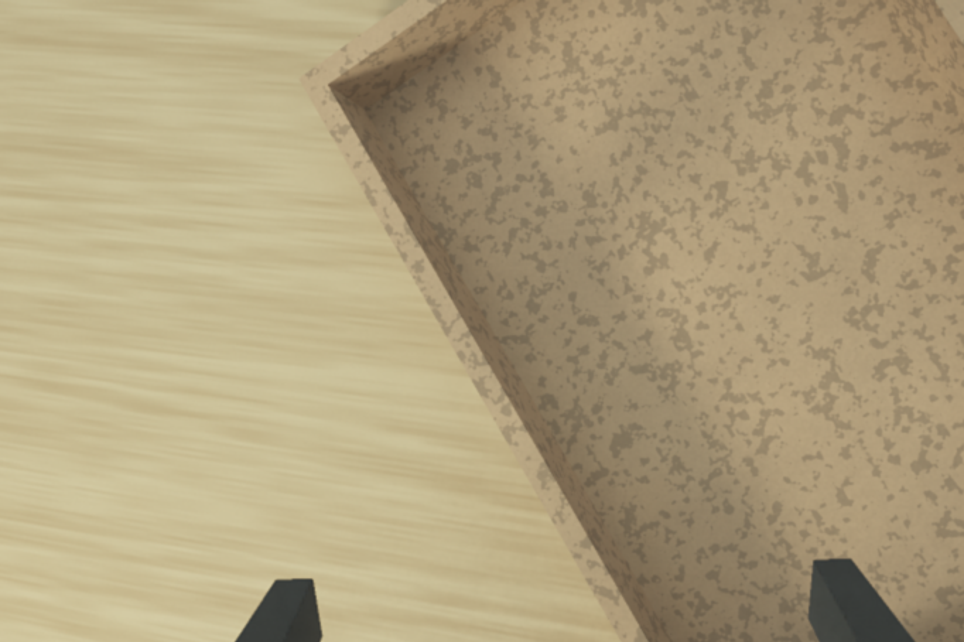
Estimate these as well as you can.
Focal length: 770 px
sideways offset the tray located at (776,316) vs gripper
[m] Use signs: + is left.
-0.047
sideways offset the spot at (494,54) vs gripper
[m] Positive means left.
0.015
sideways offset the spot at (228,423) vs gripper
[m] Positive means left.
0.082
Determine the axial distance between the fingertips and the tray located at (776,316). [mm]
47
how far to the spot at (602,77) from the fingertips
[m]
0.111
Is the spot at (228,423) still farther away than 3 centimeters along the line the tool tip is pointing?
Yep
